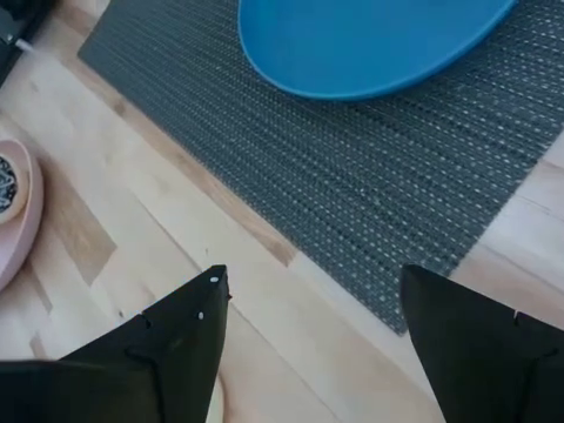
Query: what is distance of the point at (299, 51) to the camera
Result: Approx. 27.9 cm.
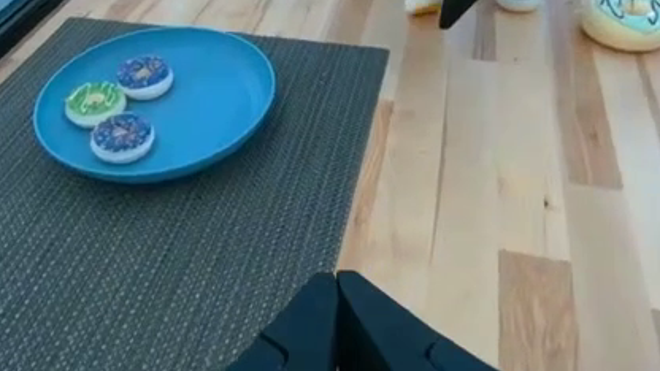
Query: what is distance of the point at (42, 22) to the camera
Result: Approx. 55.5 cm.
